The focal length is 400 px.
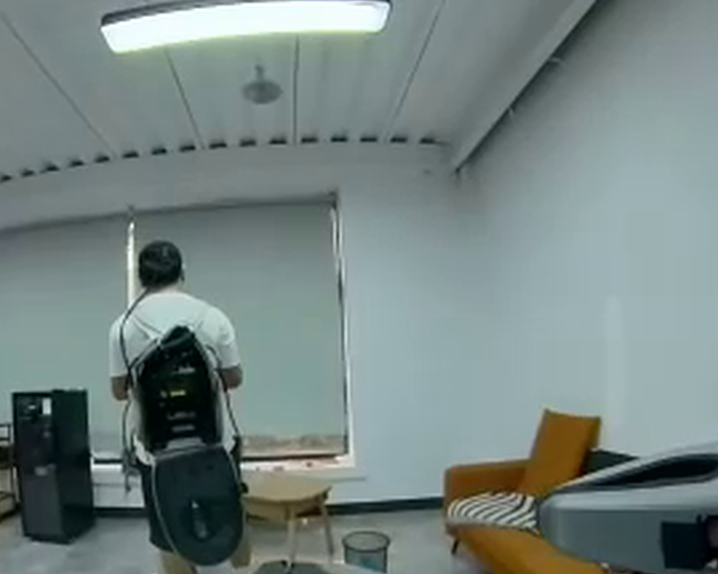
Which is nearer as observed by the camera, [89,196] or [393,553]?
[393,553]

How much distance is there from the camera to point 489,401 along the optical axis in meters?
3.032

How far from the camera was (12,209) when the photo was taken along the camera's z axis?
9.163ft

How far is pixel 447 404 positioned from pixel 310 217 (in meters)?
1.909

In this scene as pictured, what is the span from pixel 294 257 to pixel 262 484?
1.869 metres

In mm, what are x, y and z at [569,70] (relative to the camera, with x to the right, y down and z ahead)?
(1221, -1257, 2193)

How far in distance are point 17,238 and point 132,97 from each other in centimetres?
193.2

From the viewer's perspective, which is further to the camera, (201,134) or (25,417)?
(201,134)

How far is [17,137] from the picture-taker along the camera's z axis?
2328 mm

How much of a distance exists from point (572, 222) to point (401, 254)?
4.612 feet

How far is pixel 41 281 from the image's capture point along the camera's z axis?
290.7 cm

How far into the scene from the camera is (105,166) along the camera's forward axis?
2961 millimetres

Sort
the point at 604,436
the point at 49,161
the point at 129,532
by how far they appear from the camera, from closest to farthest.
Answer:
the point at 604,436 < the point at 129,532 < the point at 49,161

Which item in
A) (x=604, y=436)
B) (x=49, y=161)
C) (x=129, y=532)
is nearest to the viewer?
(x=604, y=436)

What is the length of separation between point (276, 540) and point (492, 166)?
3110mm

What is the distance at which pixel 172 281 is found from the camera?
145.5cm

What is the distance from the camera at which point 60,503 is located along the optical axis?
189.7 cm

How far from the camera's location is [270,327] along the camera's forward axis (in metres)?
3.185

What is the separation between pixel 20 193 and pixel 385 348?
3.434m

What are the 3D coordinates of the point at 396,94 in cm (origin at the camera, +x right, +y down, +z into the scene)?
(28.6, -134.7, 281.5)

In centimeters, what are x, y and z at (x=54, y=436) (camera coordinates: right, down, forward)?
(-195.9, 91.3, 199.8)

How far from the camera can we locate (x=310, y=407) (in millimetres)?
3096

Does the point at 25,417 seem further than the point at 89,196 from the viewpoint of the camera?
No
